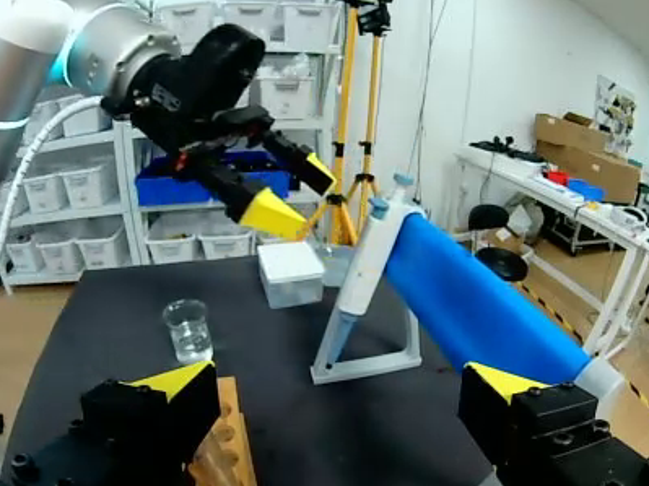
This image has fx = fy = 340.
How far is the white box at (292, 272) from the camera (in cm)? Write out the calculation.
True span ≈ 11.3 cm
Endpoints: (261, 278), (323, 268)
Apparent span = √((323 - 261)² + (278 - 268)²) = 63 px
Distance = focal length × true span / apparent span = 340 × 11.3 / 63 = 61.0 cm
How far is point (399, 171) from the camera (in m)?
2.621
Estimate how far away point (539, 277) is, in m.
2.318
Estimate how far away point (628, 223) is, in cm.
120.8
